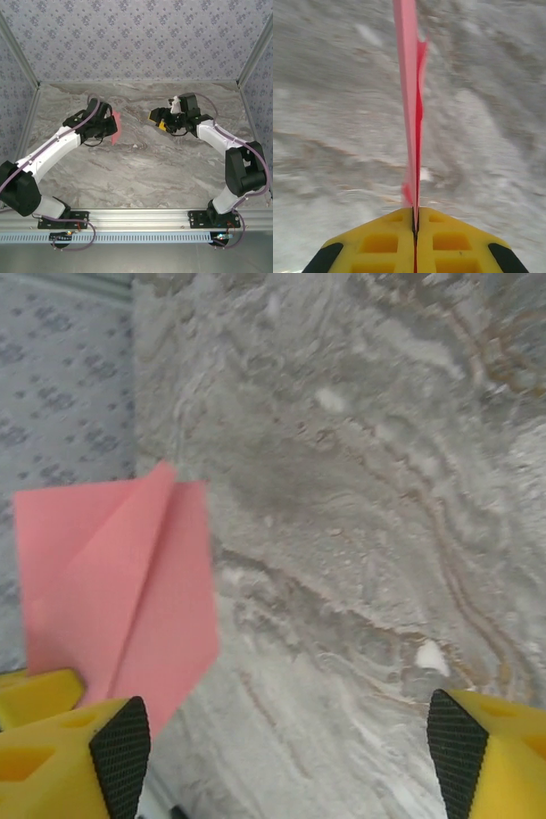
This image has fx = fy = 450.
How far into the scene is the paper at pixel [129, 602], counting from the camera?
A) 112 millimetres B) 922 millimetres C) 456 millimetres D) 226 millimetres
D) 226 millimetres
How far into the scene is the spot at [330, 590], counting from the camera?
A) 311 millimetres B) 194 millimetres C) 121 millimetres
A) 311 millimetres
How far into the scene is the spot at [117, 415], counting from the camera?
A) 4206 millimetres B) 1266 millimetres C) 694 millimetres D) 2307 millimetres
C) 694 millimetres
How far into the scene is the spot at [56, 669], counting from the camera?
A) 226 millimetres B) 456 millimetres
A) 226 millimetres
How far into the scene is the spot at [535, 740], counting from the camera?
A) 69 millimetres B) 40 millimetres
A) 69 millimetres
How far into the scene is the spot at [469, 608], counting from the camera?
A) 125 millimetres B) 223 millimetres
B) 223 millimetres
Which has more distance from the camera: the spot at [16, 774] or the spot at [334, 472]?
A) the spot at [334, 472] B) the spot at [16, 774]
A) the spot at [334, 472]
